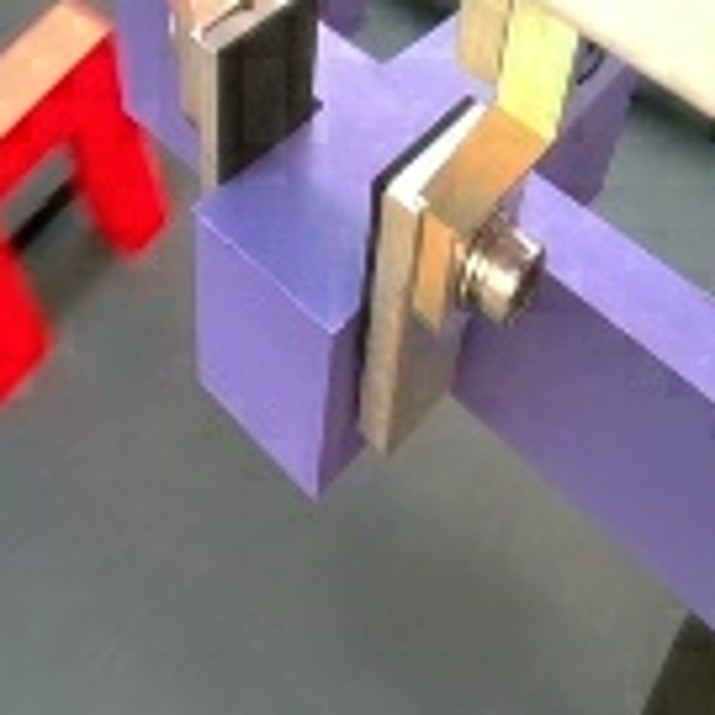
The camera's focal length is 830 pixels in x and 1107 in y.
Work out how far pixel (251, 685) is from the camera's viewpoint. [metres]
0.236 m
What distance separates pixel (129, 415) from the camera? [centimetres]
29.3 cm
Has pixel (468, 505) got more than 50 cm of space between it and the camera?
No
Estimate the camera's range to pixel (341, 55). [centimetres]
18.3 cm
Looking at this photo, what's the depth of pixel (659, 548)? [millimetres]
152 mm
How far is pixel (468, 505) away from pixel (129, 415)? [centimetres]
12.2 cm
